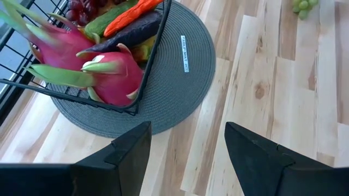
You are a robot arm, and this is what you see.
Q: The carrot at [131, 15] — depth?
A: 306 millimetres
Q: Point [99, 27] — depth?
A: 297 millimetres
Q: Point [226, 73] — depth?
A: 374 millimetres
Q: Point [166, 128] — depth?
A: 335 millimetres
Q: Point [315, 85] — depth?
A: 365 millimetres
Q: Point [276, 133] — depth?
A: 332 millimetres
